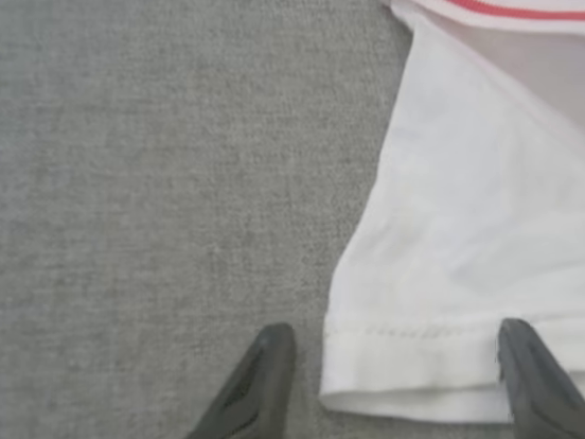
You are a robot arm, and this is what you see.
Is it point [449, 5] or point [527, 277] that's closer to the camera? Point [527, 277].
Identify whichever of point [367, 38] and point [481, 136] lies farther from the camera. Point [367, 38].
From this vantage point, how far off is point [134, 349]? Approx. 0.098 meters.
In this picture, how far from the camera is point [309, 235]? Approx. 0.112 meters.
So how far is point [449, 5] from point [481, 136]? Approx. 0.039 meters.
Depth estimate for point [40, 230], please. Approx. 0.110 meters.
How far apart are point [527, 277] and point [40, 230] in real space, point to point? Approx. 0.099 meters.
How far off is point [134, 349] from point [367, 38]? Approx. 0.100 meters.
